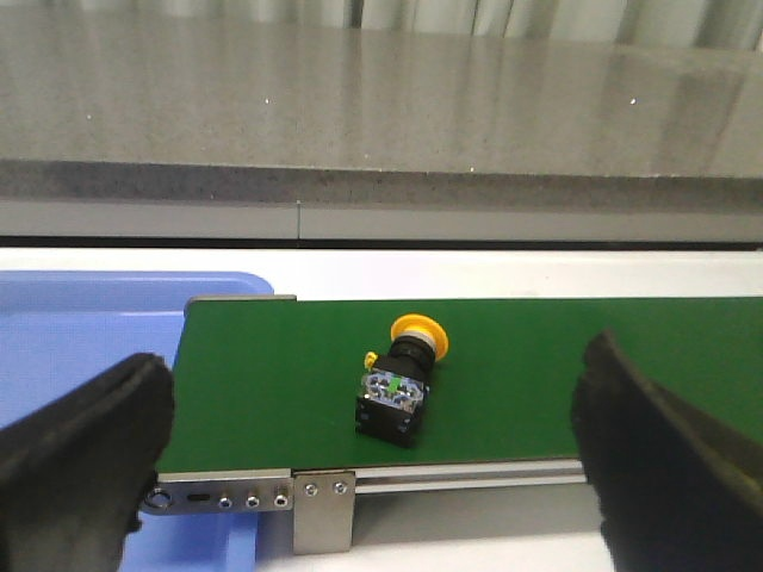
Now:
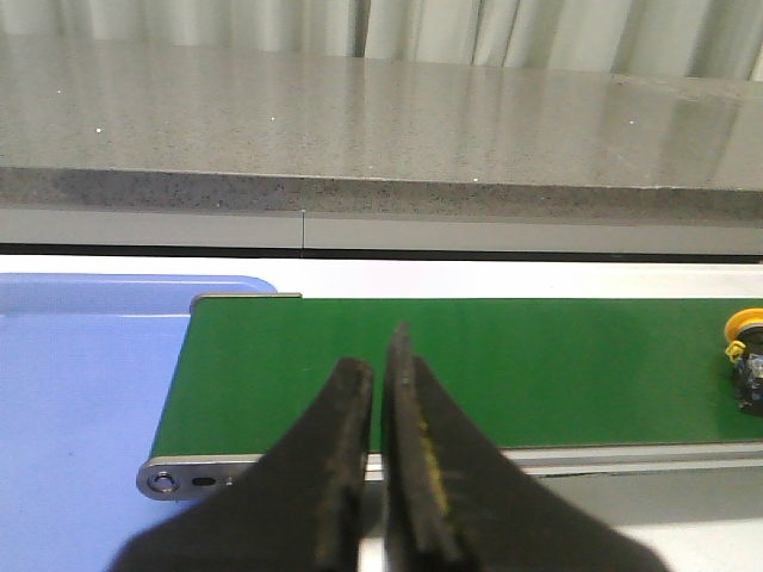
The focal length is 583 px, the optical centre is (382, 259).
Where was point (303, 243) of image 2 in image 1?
[298, 234]
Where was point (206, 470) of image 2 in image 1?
[203, 486]
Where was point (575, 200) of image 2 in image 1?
[573, 189]
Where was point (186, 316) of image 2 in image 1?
[182, 317]
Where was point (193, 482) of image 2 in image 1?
[189, 497]
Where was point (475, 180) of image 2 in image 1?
[471, 170]
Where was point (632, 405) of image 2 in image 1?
hidden
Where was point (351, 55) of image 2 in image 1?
[347, 26]
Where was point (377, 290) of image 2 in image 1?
[373, 281]
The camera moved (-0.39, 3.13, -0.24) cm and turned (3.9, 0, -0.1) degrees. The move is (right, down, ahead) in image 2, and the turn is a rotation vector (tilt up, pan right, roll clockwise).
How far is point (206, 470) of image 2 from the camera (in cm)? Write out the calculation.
In image 1: (203, 486)
Lens distortion: small
Corrected for the turn = (203, 486) rotated by (-3.9, 0, 0.1) degrees = (197, 533)
Shift in y = 533 - 470 = 63 px
Pixels from centre = 533 - 259 = 274 px
Depth = (focal length × move down - pixels from centre × move ahead) / shift = (583 × 3.13 - 274 × (-0.24)) / 63 = (1824.79 - (-65.76)) / 63 = 1890.55 / 63 = 30.0 cm
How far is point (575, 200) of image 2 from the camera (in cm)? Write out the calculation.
In image 1: (573, 189)
Lens distortion: small
Corrected for the turn = (573, 189) rotated by (-3.9, 0, 0.1) degrees = (572, 229)
Shift in y = 229 - 200 = 29 px
Pixels from centre = 229 - 259 = -30 px
Depth = (focal length × move down - pixels from centre × move ahead) / shift = (583 × 3.13 - (-30) × (-0.24)) / 29 = (1824.79 - 7.2) / 29 = 1817.59 / 29 = 62.7 cm
